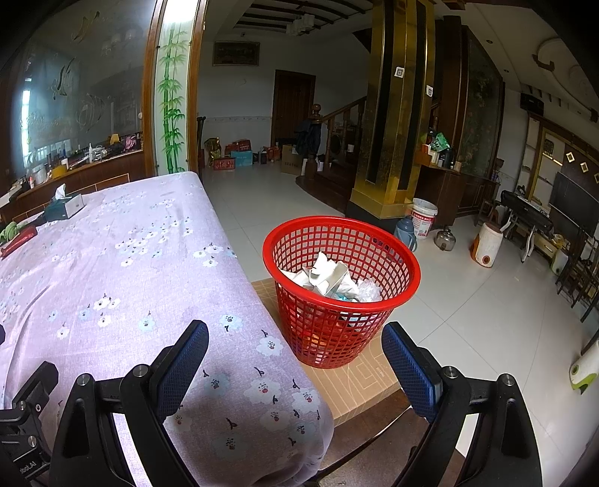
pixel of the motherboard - Not in the image
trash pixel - x=330, y=279
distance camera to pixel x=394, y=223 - 198.1 centimeters
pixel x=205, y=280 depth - 25.8 centimeters
